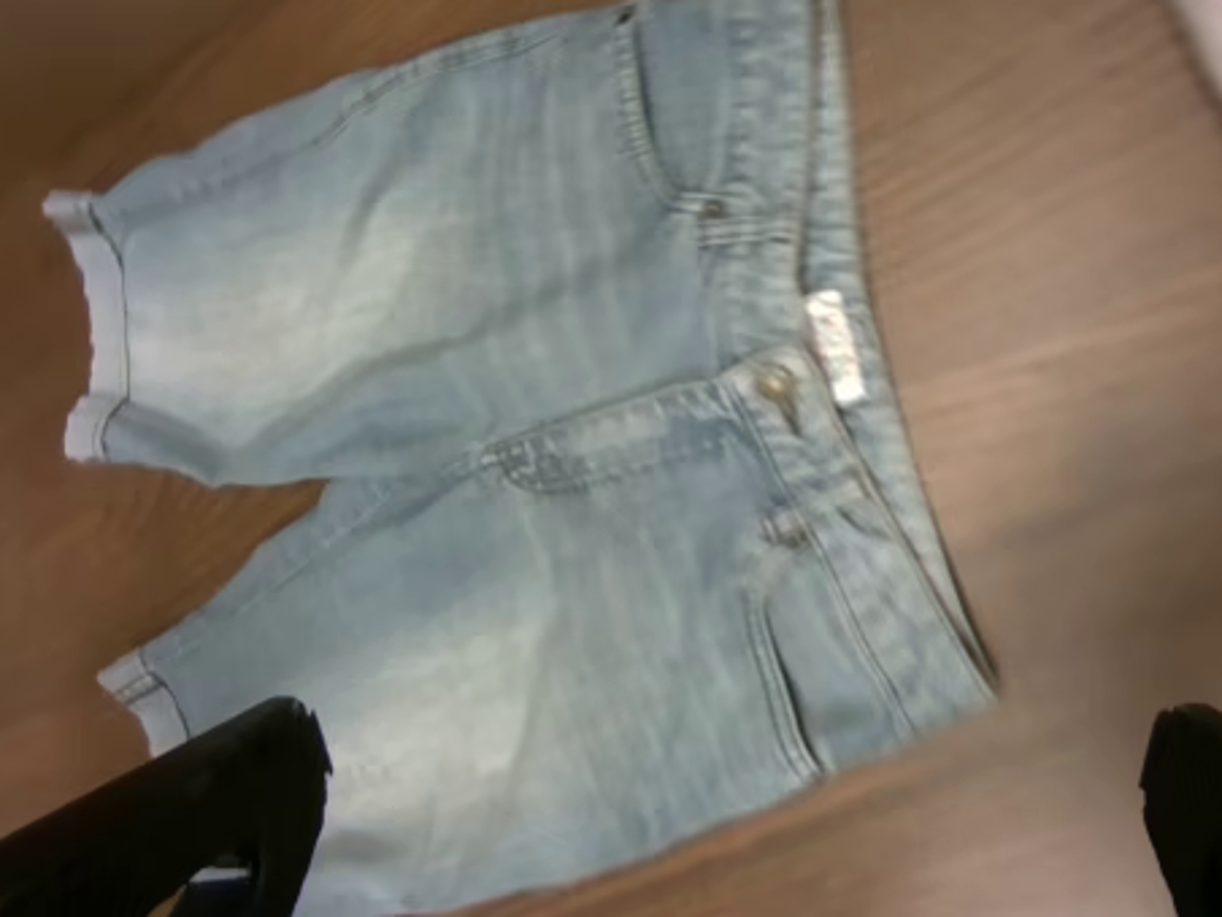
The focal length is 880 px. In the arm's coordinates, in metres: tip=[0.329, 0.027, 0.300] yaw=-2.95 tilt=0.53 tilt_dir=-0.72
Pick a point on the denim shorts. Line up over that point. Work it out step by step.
Denim shorts: pixel (479, 293)
Going straight down, the gripper lands at: (977, 496)
Error right in the image ≈ -0.268 m
Error up in the image ≈ 0.103 m
Image right, in the arm's axes = (cos(yaw), sin(yaw)) = (cos(-2.95), sin(-2.95)) = (-0.982, -0.190)
Image up, in the arm's axes = (-sin(yaw), cos(yaw)) = (0.190, -0.982)
Move = error right * image right + error up * image up = -0.268 * (-0.982, -0.190) + 0.103 * (0.190, -0.982) = (0.283, -0.050) m
Goal = tip + move = (0.329, 0.027) + (0.283, -0.050) = (0.612, -0.023) m
Length of the move = sqrt(0.283^2 + (-0.050)^2) = 0.287 m
Already lined up (within 0.02 m)? 0.287 >= 0.02, so no
